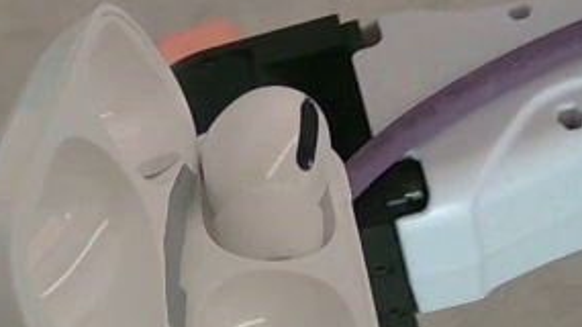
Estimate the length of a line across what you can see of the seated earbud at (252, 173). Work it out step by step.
Real size ≈ 1.4 cm
Edge pixels: (203, 173), (325, 173)
Size in pixels = 325 - 203 = 122 px
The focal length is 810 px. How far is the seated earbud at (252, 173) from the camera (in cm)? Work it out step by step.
Distance from the camera = focal length × real size / size in pixels = 810 × 1.4 / 122 = 9.3 cm
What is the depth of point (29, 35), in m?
0.54
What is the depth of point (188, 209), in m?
0.09
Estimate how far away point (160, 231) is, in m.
0.08
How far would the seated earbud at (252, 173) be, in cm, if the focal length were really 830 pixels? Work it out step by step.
Distance from the camera = focal length × real size / size in pixels = 830 × 1.4 / 122 = 9.5 cm
